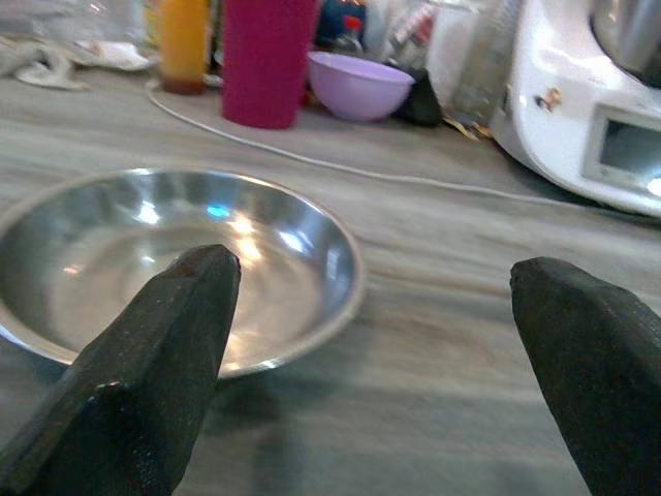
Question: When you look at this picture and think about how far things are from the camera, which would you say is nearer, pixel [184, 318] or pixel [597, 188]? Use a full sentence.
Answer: Pixel [184, 318] and pixel [597, 188] differ in depth, and the closer of them is pixel [184, 318].

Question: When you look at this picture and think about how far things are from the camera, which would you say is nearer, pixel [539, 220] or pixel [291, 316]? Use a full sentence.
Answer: Pixel [539, 220] and pixel [291, 316] differ in depth, and the closer of them is pixel [291, 316].

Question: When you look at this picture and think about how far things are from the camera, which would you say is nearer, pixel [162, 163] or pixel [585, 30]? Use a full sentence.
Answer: Pixel [162, 163] and pixel [585, 30] differ in depth, and the closer of them is pixel [162, 163].

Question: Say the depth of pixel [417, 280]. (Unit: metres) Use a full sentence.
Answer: From where the picture was taken, pixel [417, 280] is about 0.250 m away.

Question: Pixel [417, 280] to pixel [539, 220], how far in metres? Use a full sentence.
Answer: A straight line from pixel [417, 280] to pixel [539, 220] would be 0.191 m long.

